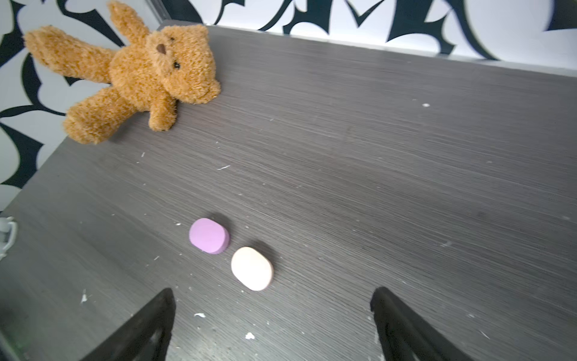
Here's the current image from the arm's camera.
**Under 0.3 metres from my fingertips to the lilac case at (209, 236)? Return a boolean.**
true

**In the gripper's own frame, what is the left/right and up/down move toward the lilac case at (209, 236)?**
left: 0.094 metres, then down: 0.110 metres

